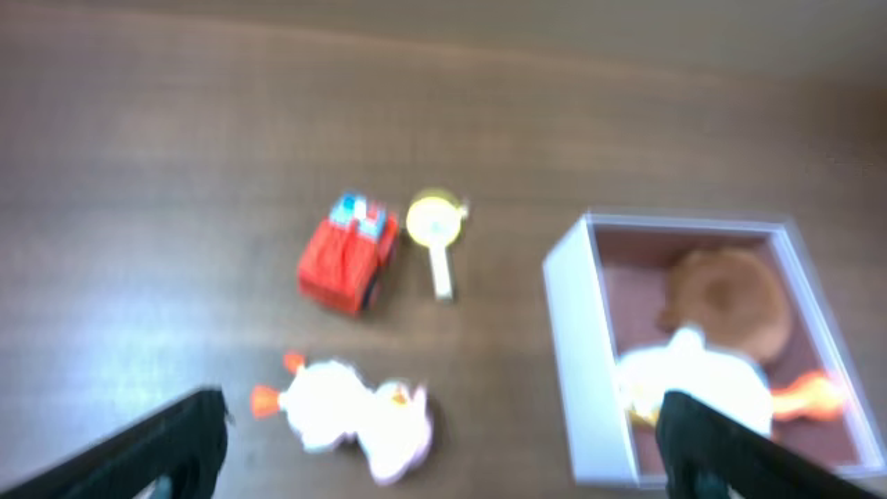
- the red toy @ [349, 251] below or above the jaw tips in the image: above
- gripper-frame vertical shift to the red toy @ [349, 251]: down 3.0 inches
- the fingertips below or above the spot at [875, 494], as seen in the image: above
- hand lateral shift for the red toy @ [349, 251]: left 2.8 inches
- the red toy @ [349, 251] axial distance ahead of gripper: 9.1 inches
